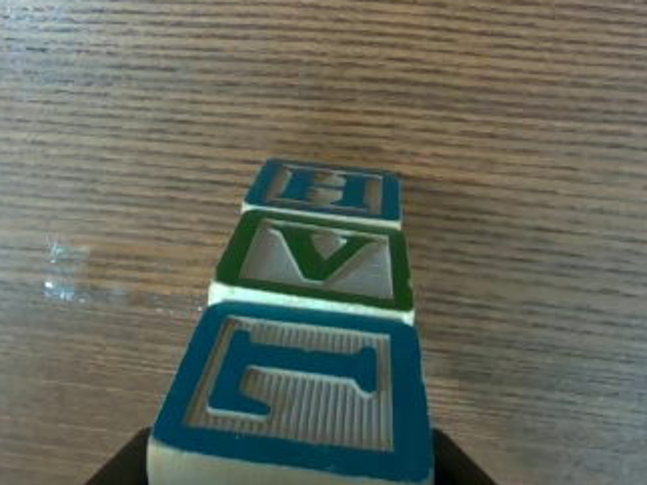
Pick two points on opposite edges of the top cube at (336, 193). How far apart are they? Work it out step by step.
Actual size ≈ 2.8 cm
Edge pixels: (253, 184), (399, 200)
Size in pixels = sqrt((399 - 253)^2 + (200 - 184)^2) = 147 px
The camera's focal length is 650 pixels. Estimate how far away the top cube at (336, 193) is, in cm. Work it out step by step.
Distance = focal length * actual size / size in pixels = 650 * 2.8 / 147 = 12.4 cm
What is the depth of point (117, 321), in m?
0.169
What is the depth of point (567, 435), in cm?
16.8
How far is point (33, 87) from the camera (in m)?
0.147
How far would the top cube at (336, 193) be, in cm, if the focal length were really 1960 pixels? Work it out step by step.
Distance = focal length * actual size / size in pixels = 1960 * 2.8 / 147 = 37.3 cm
